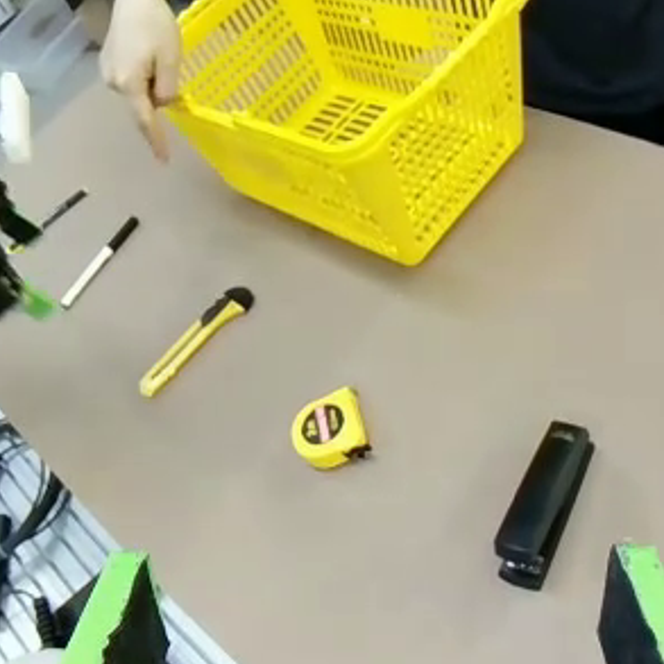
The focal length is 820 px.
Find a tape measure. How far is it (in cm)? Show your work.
Location: (332, 436)
Edges: (296, 445), (361, 418)
Size in pixels = sqrt((361 - 296)^2 + (445 - 418)^2) = 70 px
Actual size: about 5.9 cm
Depth = focal length * actual size / size in pixels = 820 * 5.9 / 70 = 69.1 cm
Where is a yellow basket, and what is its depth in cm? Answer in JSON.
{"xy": [352, 75], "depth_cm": 93.5}
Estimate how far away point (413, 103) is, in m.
0.61
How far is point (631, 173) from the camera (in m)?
0.74
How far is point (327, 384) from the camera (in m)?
0.72
